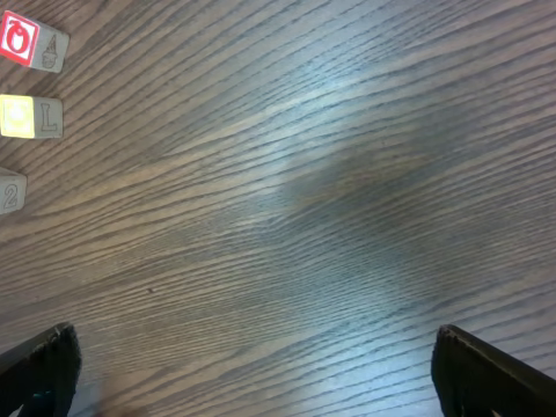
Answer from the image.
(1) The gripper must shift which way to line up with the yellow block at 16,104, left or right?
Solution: That's left.
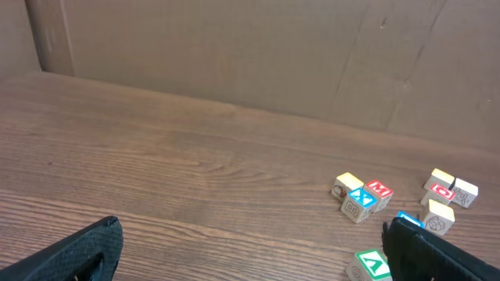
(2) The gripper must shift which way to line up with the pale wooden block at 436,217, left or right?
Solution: That's right.
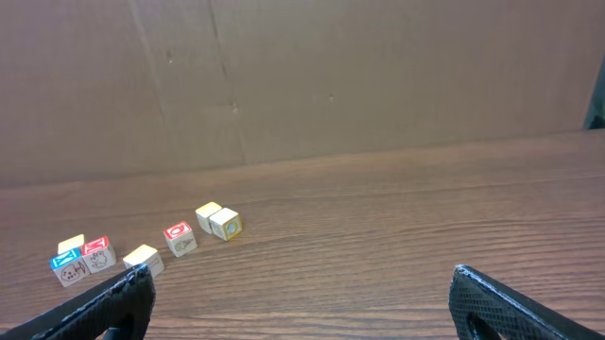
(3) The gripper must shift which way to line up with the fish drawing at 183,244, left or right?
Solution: That's left.
